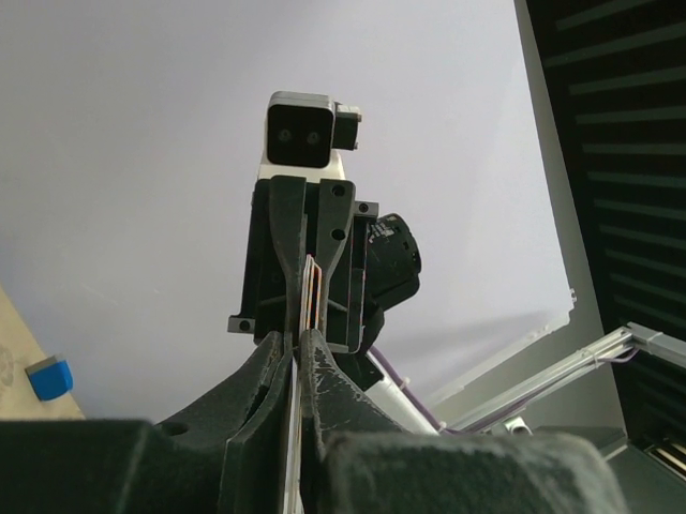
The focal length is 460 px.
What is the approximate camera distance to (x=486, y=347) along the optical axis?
0.98 m

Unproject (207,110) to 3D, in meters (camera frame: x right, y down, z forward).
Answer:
(-0.199, -0.214, 0.665)

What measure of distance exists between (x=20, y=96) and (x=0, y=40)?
7.1 centimetres

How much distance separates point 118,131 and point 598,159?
94.05 inches

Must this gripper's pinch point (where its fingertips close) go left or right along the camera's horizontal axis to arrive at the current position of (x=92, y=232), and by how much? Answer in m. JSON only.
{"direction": "left", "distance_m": 0.347}

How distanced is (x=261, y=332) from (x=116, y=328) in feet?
1.72

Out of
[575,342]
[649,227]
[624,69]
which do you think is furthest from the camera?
[575,342]

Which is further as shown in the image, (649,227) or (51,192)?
(649,227)

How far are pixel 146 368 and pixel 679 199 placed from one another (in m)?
2.29

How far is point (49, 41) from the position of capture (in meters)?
0.58

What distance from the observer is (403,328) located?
0.89 meters

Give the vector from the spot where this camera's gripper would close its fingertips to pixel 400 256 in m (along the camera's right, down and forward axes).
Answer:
(0.060, -0.027, 0.218)

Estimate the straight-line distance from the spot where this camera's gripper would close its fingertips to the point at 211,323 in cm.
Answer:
62.7

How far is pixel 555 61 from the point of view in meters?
2.32

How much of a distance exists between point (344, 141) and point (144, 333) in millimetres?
539

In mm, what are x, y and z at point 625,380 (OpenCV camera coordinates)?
(1845, 811, 3077)

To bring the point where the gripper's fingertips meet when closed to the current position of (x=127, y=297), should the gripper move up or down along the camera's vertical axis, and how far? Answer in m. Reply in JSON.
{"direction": "down", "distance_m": 0.035}

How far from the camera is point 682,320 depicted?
7.842 feet

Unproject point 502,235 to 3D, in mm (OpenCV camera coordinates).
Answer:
(311, -43, 921)

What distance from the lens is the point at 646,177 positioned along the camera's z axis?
7.144ft

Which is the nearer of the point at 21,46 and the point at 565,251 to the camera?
the point at 21,46

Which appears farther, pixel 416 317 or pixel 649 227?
pixel 649 227

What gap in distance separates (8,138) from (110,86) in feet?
0.50

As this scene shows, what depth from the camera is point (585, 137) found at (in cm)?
238.4

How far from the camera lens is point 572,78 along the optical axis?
2278 mm

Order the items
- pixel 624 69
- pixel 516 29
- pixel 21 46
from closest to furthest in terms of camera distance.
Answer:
pixel 21 46 < pixel 516 29 < pixel 624 69

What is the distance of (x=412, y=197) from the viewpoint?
829mm
